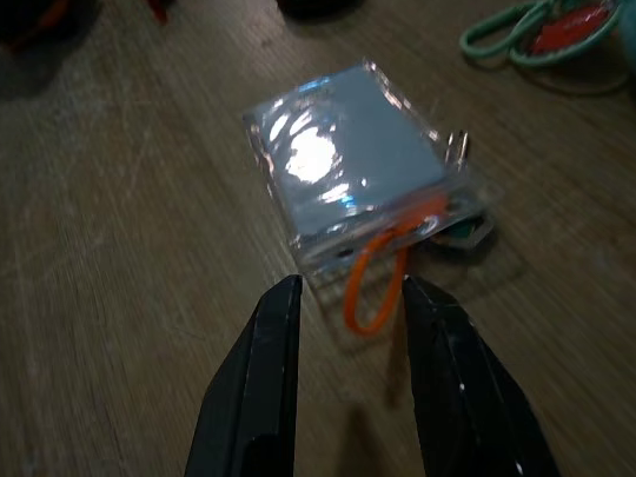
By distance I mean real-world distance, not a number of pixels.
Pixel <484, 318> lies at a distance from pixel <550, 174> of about 5.7 cm.
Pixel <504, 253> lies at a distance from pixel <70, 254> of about 16.6 cm.
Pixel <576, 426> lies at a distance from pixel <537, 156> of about 8.9 cm.
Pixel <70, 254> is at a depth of 19.6 cm.
